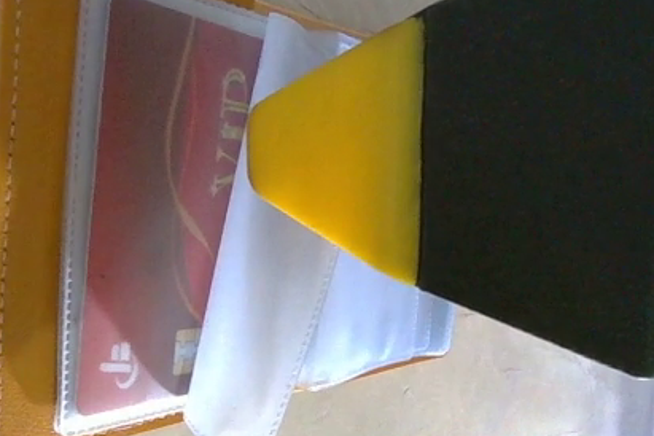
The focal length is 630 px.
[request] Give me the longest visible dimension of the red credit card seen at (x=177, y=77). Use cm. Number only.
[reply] 8.5
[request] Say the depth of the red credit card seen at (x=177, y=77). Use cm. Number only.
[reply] 13.5
